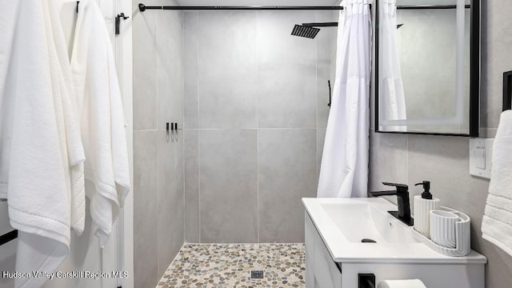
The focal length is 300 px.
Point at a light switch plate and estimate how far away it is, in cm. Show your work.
Position in the image: (481, 157)
Edge pixels: (481, 138), (481, 176)
Span in pixels = 176 - 138 = 38 px
True span ≈ 11.2 cm
Depth = focal length × true span / span in pixels = 300 × 11.2 / 38 = 88.4 cm
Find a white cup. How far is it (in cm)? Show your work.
Position in the image: (443, 228)
Edge pixels: (440, 210), (447, 247)
Span in pixels = √((447 - 440)² + (247 - 210)²) = 38 px
True span ≈ 11.2 cm
Depth = focal length × true span / span in pixels = 300 × 11.2 / 38 = 88.4 cm
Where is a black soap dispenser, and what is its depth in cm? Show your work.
Position in the image: (424, 209)
Edge pixels: (422, 234), (426, 181)
Span in pixels = √((426 - 422)² + (234 - 181)²) = 53 px
True span ≈ 17.6 cm
Depth = focal length × true span / span in pixels = 300 × 17.6 / 53 = 99.6 cm
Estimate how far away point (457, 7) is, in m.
0.98
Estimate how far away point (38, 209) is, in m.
0.76
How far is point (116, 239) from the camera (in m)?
1.42
